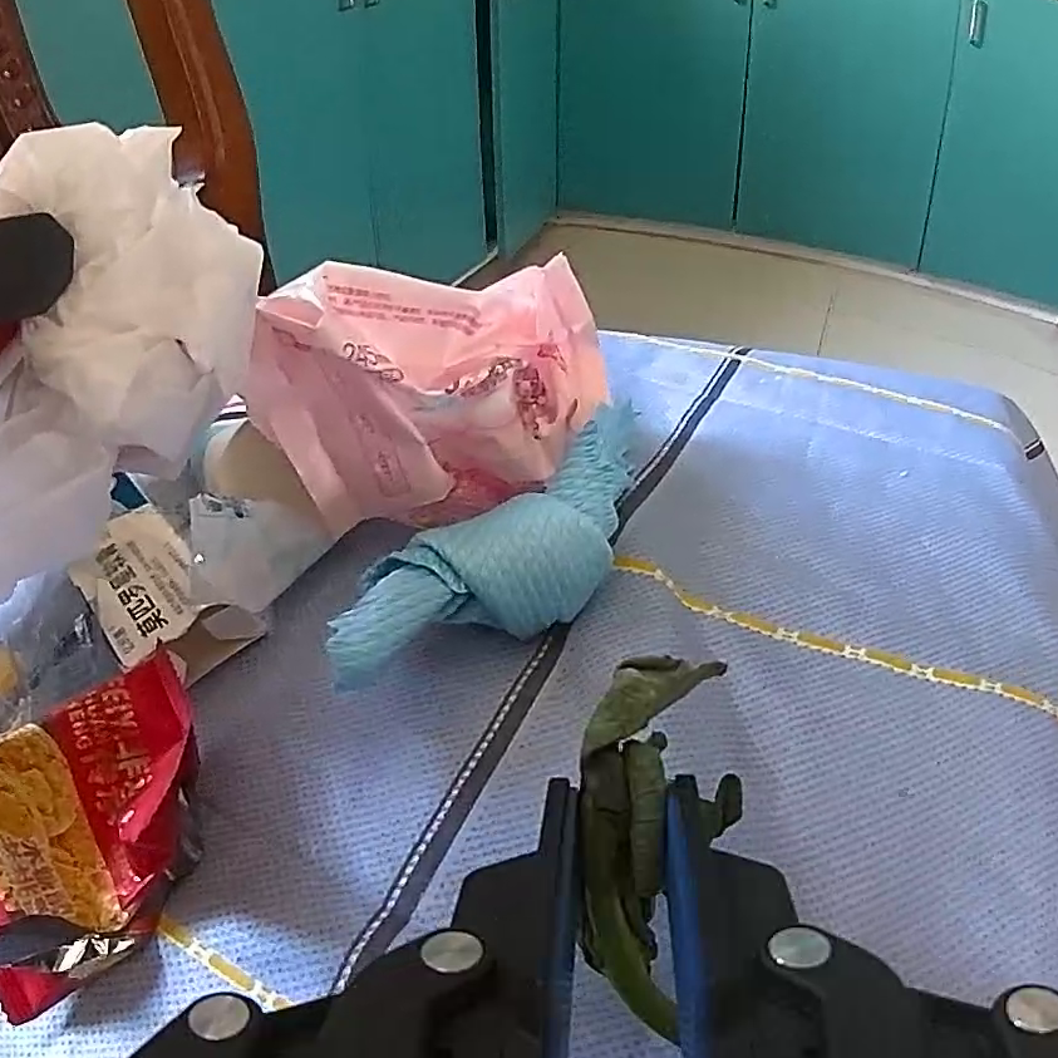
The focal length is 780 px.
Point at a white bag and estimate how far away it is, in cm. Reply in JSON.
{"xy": [134, 294], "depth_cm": 10.8}
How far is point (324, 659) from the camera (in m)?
0.22
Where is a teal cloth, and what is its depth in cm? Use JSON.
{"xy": [501, 570], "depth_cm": 20.5}
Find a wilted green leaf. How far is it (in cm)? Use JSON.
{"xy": [626, 723], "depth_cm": 12.6}
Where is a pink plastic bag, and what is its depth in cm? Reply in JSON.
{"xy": [424, 384], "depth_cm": 21.1}
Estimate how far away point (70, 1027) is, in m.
0.13
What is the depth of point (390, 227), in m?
1.09
